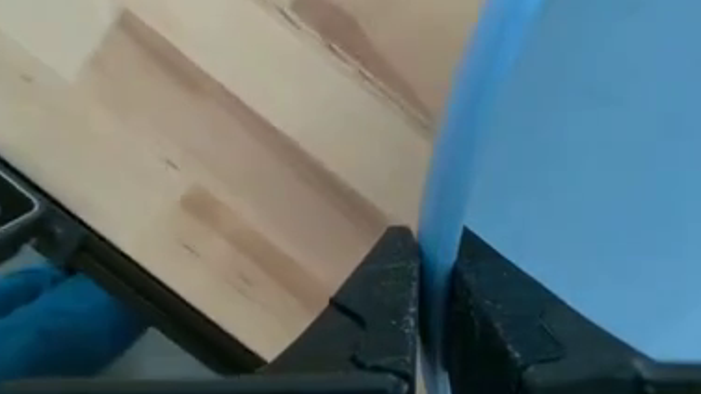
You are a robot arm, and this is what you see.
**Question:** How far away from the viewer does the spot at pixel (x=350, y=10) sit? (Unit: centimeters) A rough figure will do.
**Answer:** 24 centimeters, roughly.

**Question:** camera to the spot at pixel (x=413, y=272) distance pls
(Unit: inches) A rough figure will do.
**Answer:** The spot at pixel (x=413, y=272) sits about 3 inches away.

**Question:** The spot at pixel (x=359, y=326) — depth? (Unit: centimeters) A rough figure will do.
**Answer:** It's about 7 centimeters away.

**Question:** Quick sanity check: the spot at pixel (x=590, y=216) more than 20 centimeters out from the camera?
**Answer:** No

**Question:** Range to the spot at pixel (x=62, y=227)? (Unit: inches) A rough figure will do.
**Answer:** Roughly 11 inches.

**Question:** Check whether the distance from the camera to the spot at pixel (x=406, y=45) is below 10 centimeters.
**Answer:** No

